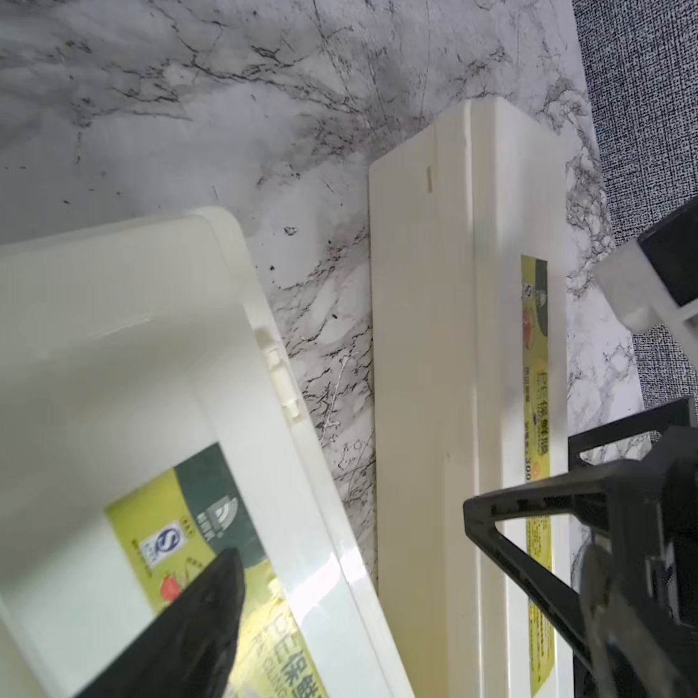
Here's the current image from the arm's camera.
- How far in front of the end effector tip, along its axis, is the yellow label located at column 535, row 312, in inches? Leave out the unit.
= 5.5
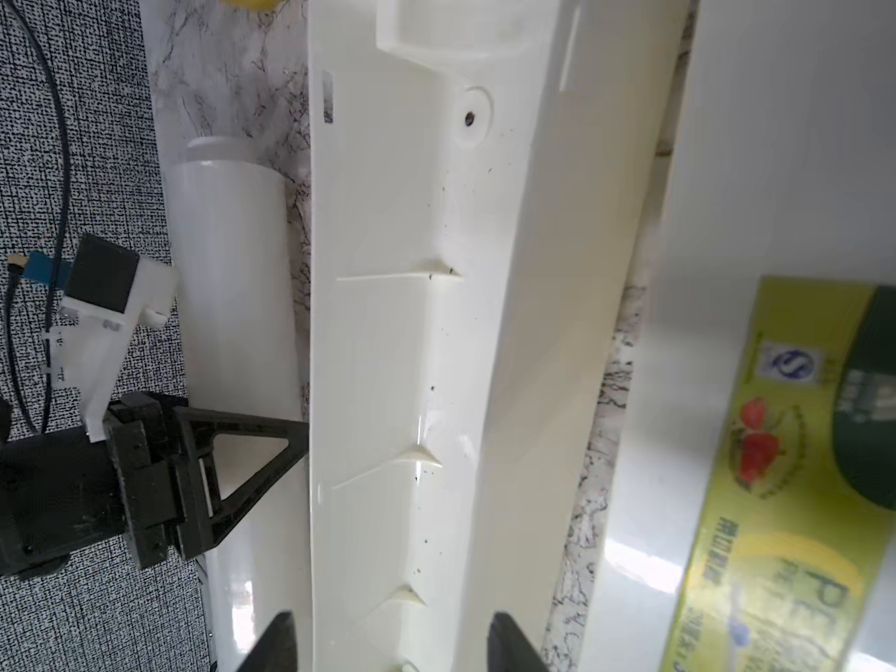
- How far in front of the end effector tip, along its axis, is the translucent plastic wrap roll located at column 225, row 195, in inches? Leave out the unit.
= 8.0
